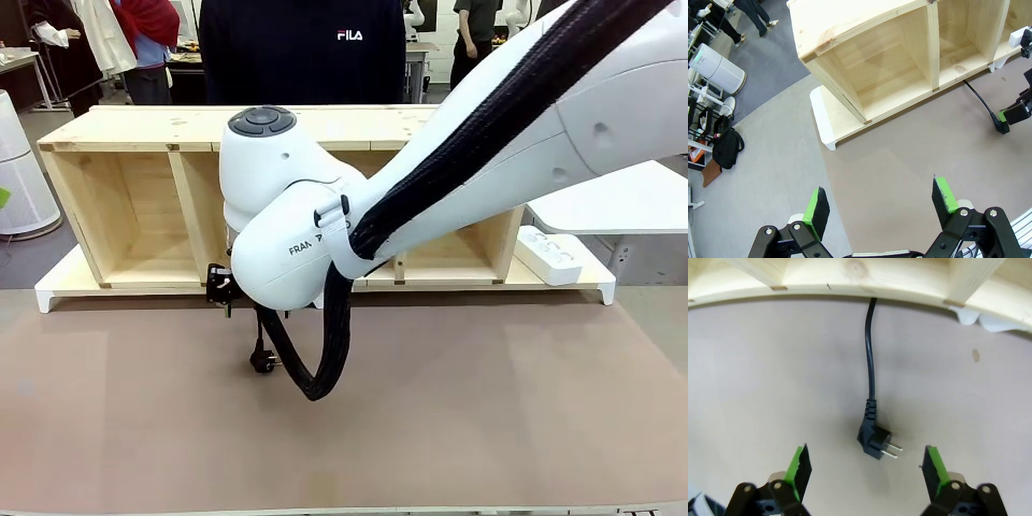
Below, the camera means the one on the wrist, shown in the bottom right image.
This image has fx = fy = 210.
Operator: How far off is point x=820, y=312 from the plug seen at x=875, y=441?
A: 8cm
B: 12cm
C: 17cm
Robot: C
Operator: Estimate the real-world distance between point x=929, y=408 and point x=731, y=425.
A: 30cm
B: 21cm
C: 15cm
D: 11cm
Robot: A
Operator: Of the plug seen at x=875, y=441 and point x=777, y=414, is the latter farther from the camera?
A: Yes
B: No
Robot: A
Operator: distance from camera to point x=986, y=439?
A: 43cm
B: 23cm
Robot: B
